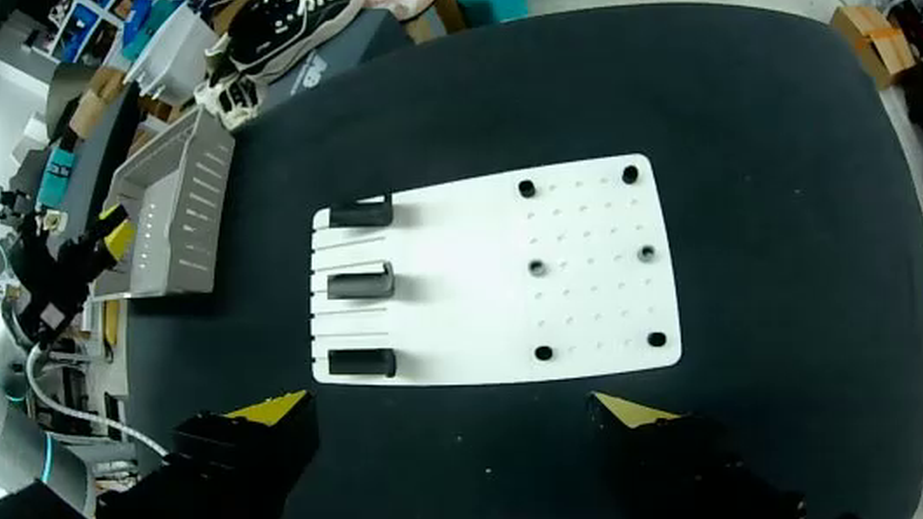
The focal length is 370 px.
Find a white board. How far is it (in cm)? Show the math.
Position in the image: (469, 314)
Endpoints: (477, 177), (500, 381)
Apparent size = √((500 − 477)² + (381 − 177)²) = 205 px
Real size ≈ 15.8 cm
Distance from the camera = focal length × real size ÷ apparent size = 370 × 15.8 ÷ 205 = 28.5 cm
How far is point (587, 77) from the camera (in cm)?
28.3
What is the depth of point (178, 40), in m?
1.058
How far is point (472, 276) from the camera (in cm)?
27.5
